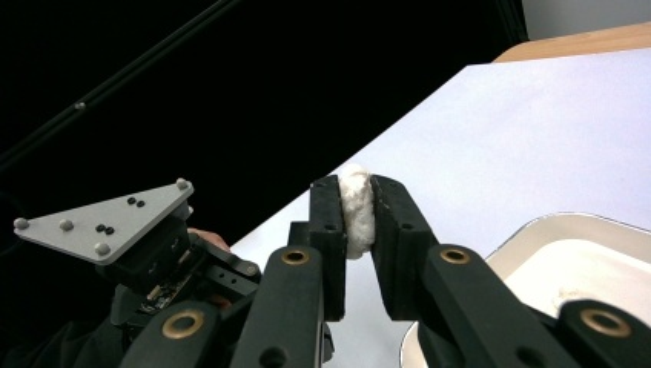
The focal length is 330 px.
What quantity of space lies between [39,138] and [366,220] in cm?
126.0

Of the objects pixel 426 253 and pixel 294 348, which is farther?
pixel 426 253

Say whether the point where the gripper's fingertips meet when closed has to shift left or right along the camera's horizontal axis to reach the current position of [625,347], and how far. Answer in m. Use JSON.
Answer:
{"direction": "right", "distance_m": 0.035}

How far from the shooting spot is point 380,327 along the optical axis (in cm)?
24.6

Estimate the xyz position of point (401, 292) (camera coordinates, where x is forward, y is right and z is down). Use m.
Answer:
(0.083, 0.019, 0.027)

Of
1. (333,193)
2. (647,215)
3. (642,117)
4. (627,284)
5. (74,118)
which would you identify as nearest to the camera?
(333,193)

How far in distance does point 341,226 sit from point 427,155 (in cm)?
34.8

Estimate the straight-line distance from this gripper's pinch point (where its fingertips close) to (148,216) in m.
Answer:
0.121

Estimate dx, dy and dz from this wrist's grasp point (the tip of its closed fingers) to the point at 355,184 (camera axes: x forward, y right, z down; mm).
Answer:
(8, 2, -6)

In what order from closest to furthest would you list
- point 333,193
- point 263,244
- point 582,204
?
point 333,193 → point 582,204 → point 263,244

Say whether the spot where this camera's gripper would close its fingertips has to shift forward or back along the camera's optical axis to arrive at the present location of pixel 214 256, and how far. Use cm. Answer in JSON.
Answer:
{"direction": "forward", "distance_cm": 10.4}

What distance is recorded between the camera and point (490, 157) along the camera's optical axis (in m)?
0.330

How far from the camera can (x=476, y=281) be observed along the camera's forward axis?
0.205 feet

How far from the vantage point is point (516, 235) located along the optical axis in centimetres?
21.7

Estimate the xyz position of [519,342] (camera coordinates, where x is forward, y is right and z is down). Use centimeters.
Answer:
(4.9, 2.9, 2.3)

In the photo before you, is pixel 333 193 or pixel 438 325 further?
pixel 333 193

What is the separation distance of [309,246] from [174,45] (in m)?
1.123

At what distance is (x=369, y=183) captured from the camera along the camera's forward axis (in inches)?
4.88

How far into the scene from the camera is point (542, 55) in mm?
460

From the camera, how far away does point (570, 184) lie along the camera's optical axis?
249 mm

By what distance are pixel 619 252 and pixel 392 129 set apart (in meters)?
0.371

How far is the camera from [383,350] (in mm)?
229

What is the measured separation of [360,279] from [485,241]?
0.361ft

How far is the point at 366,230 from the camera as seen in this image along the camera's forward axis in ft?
0.345

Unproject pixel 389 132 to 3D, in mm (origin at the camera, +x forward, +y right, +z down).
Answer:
(526, 101, -80)

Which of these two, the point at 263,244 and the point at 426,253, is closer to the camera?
the point at 426,253

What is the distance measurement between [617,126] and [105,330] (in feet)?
1.484
